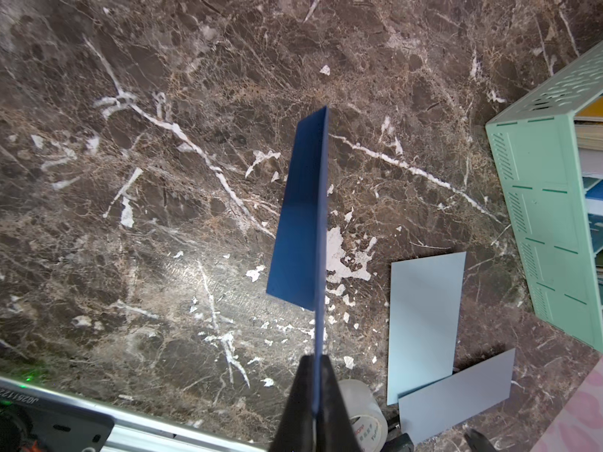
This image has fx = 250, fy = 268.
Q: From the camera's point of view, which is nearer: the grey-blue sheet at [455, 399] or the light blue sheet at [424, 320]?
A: light blue sheet
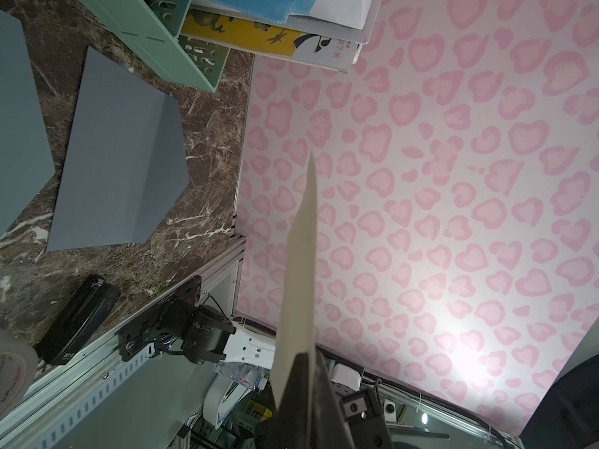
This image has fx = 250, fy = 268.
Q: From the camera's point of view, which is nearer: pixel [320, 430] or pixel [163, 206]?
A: pixel [320, 430]
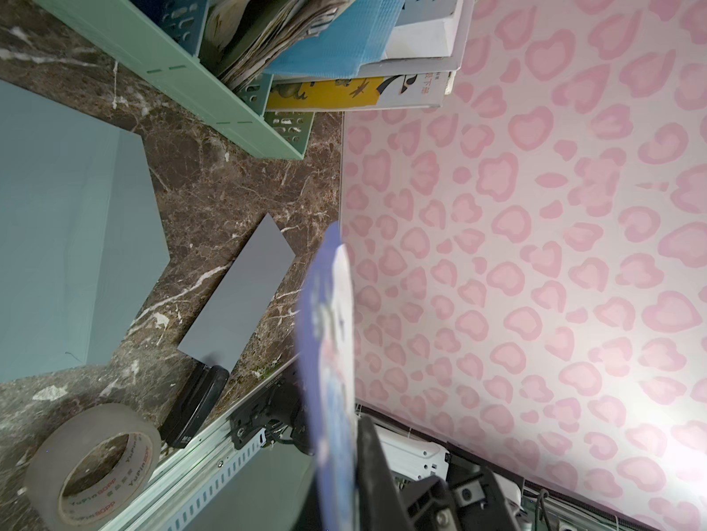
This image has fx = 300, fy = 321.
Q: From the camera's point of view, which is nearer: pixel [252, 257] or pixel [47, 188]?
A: pixel [47, 188]
